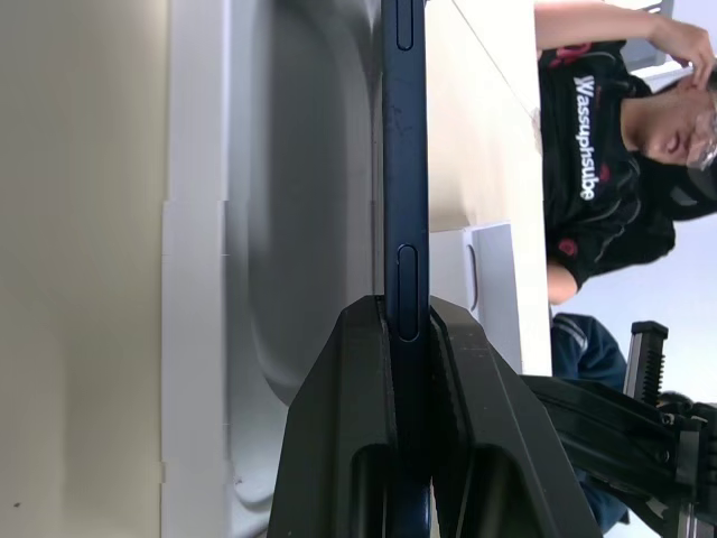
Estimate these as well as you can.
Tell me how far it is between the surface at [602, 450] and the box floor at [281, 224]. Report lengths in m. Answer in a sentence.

Measured point to point, the surface at [602, 450] and the box floor at [281, 224] are 0.141 m apart.

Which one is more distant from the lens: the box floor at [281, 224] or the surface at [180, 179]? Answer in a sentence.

Depth comparison of the box floor at [281, 224] and the surface at [180, 179]: the farther is the box floor at [281, 224].

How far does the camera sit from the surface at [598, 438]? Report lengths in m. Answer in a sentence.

Relative to the camera, the surface at [598, 438] sits at a depth of 0.163 m.

